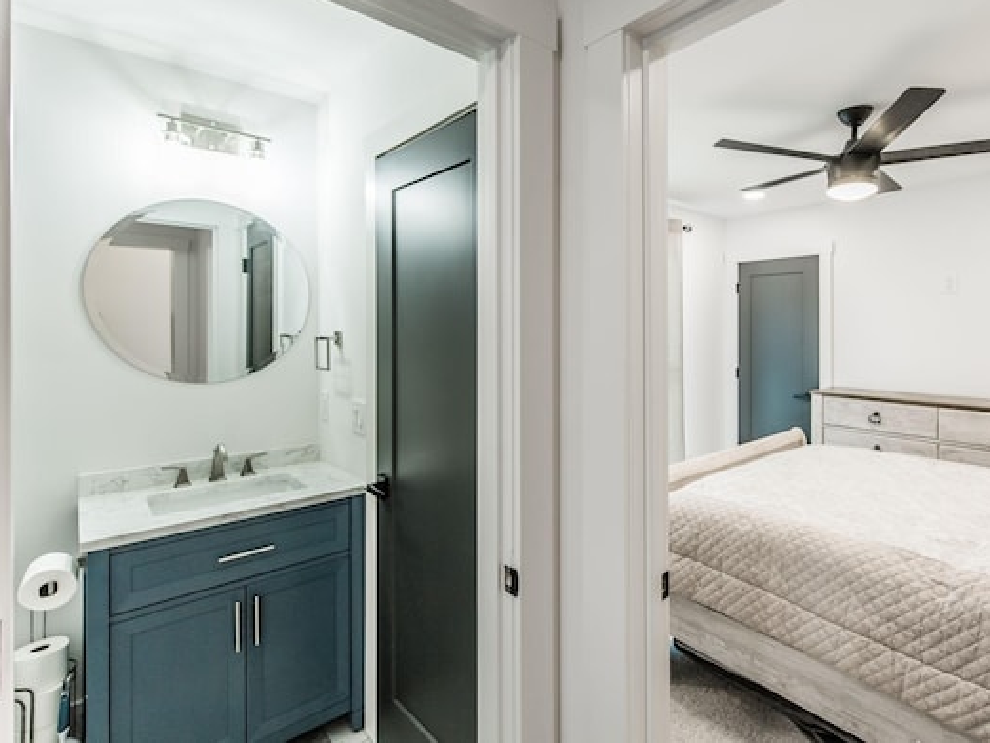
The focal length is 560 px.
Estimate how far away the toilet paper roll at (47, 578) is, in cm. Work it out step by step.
Edges: (18, 586), (78, 586)
Physical span ≈ 16.5 cm
Span in the image = 78 - 18 = 60 px
Depth = focal length * physical span / span in the image = 560 * 16.5 / 60 = 154.0 cm
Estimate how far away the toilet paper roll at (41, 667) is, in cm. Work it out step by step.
Edges: (44, 638), (44, 691)
Physical span ≈ 16.4 cm
Span in the image = 691 - 638 = 53 px
Depth = focal length * physical span / span in the image = 560 * 16.4 / 53 = 173.3 cm
